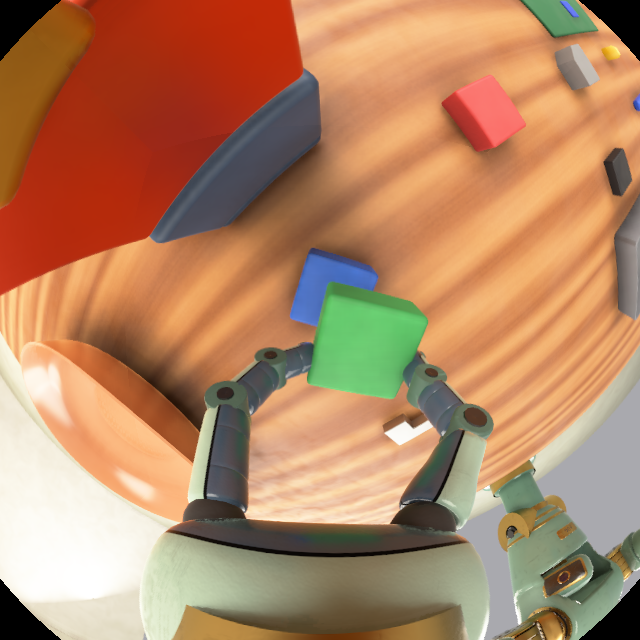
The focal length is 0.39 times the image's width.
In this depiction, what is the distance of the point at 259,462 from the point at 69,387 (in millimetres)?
232

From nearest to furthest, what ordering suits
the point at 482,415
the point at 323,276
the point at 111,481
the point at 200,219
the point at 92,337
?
the point at 482,415 → the point at 200,219 → the point at 323,276 → the point at 92,337 → the point at 111,481

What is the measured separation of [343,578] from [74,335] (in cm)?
28.0

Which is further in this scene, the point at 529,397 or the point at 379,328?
the point at 529,397

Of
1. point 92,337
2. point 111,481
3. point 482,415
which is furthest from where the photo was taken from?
point 111,481

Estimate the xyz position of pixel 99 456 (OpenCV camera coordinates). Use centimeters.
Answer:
(-29.0, 18.0, 19.8)

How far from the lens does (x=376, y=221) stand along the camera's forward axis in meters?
0.120

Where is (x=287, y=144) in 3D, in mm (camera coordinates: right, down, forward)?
(-12, -64, 74)

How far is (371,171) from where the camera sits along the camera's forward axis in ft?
0.356

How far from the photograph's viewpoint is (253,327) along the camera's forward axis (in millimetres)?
147

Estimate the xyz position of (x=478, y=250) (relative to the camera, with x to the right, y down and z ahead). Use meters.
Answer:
(0.094, -0.041, 0.123)

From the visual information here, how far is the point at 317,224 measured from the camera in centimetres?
12.1

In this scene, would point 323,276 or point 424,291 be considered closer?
point 323,276

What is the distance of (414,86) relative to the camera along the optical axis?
0.276ft

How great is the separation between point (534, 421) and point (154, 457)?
44.7 cm

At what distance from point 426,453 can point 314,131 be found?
0.262 metres

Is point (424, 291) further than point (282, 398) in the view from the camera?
No

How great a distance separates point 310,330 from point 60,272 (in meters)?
0.230

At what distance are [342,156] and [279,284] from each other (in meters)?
0.077

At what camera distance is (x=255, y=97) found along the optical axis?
0.036 meters

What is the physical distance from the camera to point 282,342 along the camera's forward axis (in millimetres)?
151

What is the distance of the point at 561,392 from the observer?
176mm

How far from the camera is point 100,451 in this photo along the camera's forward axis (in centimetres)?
20.1
